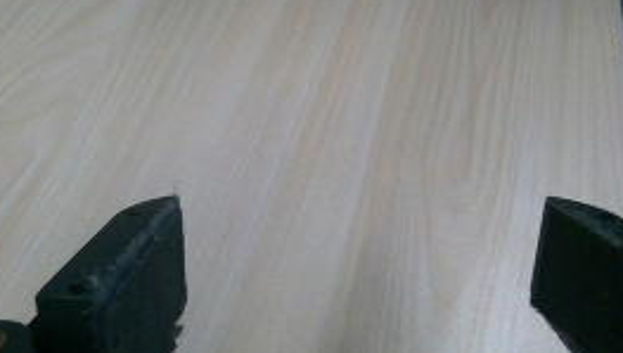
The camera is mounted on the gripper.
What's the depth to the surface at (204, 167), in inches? roughly 7.8 in
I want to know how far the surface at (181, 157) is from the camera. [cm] roughly 20.0 cm
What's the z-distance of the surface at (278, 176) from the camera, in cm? roughly 19.7 cm
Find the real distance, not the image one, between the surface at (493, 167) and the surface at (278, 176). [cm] roughly 8.5 cm
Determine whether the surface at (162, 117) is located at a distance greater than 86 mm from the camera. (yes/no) yes
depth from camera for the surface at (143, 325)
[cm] roughly 8.0 cm
